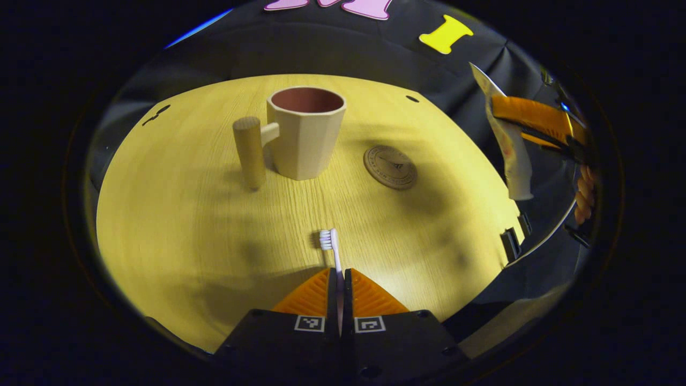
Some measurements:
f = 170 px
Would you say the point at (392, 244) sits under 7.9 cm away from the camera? No
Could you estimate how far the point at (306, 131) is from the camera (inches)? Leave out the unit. 5.4
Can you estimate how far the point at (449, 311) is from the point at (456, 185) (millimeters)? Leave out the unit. 258
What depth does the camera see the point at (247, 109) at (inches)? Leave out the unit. 10.2
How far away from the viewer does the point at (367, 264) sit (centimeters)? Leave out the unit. 17.2
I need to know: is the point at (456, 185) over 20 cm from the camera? Yes
